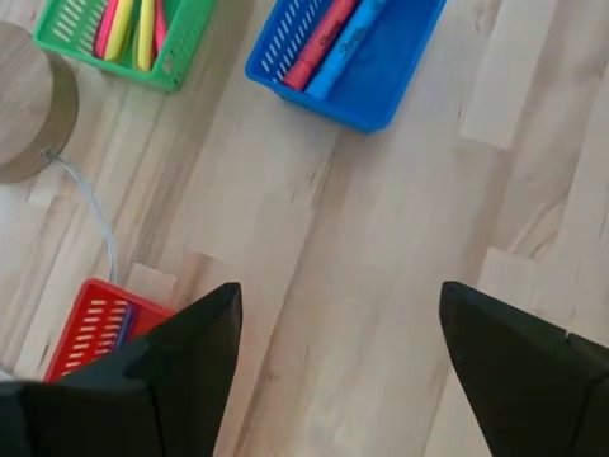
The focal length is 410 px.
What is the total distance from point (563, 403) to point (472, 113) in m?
0.31

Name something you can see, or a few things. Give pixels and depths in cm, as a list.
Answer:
- red basket (89, 333): 30.8 cm

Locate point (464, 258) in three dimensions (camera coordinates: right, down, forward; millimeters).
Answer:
(126, 24, 322)

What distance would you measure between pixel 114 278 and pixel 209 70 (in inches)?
7.94

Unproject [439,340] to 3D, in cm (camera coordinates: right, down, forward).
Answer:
(10.5, 8.7, 31.6)

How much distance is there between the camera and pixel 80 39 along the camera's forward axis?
36.3 centimetres

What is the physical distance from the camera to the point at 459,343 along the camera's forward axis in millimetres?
95

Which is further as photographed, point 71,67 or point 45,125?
point 71,67

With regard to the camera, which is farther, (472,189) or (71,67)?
(71,67)

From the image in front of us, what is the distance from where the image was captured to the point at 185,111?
1.204 feet

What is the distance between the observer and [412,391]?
0.31m

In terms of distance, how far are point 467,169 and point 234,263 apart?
0.675 ft

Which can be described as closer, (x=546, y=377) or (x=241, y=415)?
(x=546, y=377)

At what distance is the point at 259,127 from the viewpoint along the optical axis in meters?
0.36

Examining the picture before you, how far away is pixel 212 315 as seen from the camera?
83 millimetres

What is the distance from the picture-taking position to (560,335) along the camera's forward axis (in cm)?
7.4

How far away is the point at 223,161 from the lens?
356mm

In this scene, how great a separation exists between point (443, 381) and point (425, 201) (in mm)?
141
